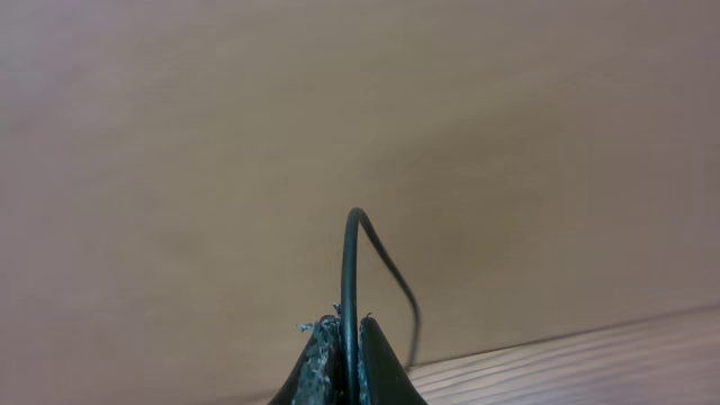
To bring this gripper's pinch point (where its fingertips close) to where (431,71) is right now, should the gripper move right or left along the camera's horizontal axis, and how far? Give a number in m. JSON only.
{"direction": "right", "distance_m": 0.042}

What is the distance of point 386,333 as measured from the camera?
1.334ft

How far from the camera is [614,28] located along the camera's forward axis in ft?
0.63

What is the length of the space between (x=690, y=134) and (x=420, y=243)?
20.0 cm

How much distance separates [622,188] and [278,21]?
0.27 meters

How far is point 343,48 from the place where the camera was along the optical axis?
191 mm

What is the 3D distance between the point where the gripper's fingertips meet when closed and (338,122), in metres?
0.15

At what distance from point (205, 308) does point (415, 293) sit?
0.21 m

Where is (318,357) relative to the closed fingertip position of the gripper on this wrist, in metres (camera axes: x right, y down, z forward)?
(-0.007, -0.005, -0.026)

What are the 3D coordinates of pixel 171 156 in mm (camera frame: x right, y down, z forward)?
(-118, -28, 232)

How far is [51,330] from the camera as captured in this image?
361 mm

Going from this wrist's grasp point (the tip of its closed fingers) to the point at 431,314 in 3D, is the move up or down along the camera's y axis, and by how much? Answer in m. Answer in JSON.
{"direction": "down", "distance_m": 0.086}

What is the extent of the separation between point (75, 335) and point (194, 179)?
266 millimetres

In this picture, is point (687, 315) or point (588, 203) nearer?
point (588, 203)

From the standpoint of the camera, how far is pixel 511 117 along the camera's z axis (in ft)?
0.74

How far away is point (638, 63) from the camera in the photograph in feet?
0.68

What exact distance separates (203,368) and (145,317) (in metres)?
0.12

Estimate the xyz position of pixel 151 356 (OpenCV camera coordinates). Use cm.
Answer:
(-23.2, 17.6, 40.9)

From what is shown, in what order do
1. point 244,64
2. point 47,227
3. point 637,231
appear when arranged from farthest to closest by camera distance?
point 637,231 → point 47,227 → point 244,64

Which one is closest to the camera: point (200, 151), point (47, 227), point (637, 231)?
point (200, 151)

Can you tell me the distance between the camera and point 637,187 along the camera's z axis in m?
0.28

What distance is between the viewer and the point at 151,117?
0.21 meters

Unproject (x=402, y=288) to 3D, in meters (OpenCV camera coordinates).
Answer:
(0.044, 0.084, 0.350)

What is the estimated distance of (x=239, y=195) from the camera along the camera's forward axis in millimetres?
257

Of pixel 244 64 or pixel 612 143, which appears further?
pixel 612 143

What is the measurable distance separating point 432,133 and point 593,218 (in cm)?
17.4

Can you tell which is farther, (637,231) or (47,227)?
(637,231)
